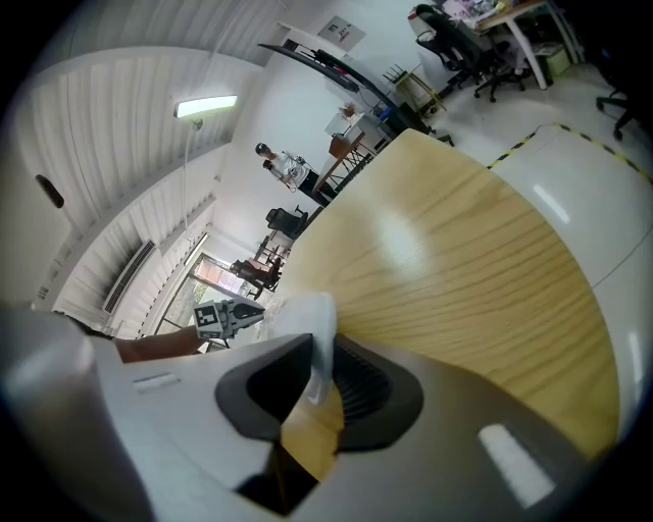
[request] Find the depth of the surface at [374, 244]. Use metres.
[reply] The surface at [374, 244] sits about 0.208 metres away.
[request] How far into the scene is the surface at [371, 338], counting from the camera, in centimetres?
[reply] Depth: 13.6 centimetres.
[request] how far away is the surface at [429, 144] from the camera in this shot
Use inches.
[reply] 7.8 inches.
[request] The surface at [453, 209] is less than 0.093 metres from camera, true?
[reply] nope
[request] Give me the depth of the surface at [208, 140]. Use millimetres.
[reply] 2108 millimetres from the camera.
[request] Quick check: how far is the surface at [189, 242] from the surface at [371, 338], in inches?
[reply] ~215.7 inches
